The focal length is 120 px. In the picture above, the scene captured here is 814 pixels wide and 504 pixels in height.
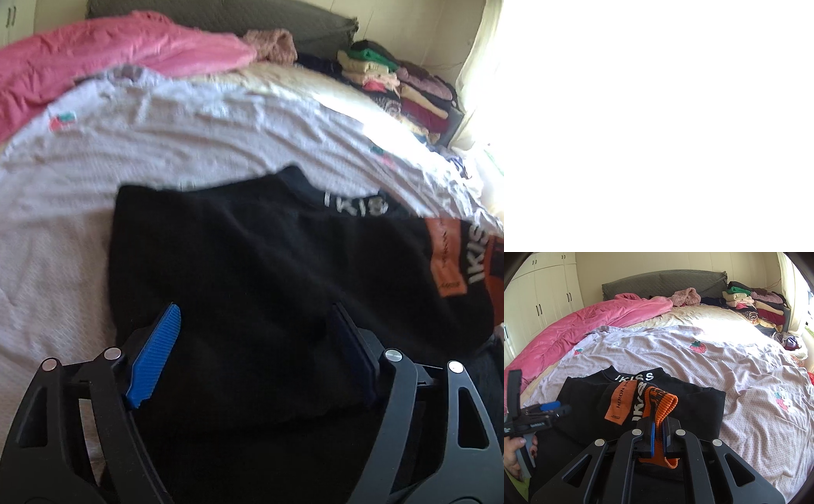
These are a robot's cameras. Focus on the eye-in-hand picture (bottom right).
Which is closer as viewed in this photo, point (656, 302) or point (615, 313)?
point (615, 313)

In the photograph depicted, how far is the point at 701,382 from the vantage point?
0.251m

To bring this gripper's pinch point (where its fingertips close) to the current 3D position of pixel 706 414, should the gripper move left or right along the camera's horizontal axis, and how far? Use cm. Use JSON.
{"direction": "right", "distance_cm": 7.3}

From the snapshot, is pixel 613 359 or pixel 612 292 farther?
pixel 612 292

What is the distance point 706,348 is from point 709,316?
2.117 ft

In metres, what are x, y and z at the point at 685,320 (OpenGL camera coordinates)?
(0.180, 0.376, -0.688)

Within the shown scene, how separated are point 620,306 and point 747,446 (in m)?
1.034

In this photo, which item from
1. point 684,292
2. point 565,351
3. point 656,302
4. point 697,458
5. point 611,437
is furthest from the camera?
point 684,292

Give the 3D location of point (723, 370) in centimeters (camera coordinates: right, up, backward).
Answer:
(16.6, 2.1, -26.9)

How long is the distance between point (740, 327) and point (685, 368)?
0.568m

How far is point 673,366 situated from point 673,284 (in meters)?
1.808

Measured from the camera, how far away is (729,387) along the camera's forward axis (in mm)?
220

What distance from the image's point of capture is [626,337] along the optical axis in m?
0.455

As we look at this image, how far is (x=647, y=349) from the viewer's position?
38.5 cm

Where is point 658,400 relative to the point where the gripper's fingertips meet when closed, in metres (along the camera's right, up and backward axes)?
(-0.001, 0.018, 0.024)

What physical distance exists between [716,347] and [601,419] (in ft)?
1.185

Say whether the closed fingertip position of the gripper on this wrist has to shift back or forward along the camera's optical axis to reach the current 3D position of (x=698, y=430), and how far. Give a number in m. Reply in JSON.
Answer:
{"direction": "forward", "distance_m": 0.027}

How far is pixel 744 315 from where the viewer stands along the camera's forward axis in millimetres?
990

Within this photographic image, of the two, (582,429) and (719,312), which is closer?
(582,429)

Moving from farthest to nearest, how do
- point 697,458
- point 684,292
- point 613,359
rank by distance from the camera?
1. point 684,292
2. point 613,359
3. point 697,458

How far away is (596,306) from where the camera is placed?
2.740 feet

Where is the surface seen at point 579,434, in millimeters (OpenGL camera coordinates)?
(-138, -98, -159)

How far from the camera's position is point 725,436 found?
153 mm

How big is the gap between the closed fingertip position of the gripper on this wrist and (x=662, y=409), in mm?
33

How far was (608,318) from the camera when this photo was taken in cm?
69.4

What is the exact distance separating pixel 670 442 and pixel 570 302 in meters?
2.891

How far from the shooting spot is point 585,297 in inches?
72.09
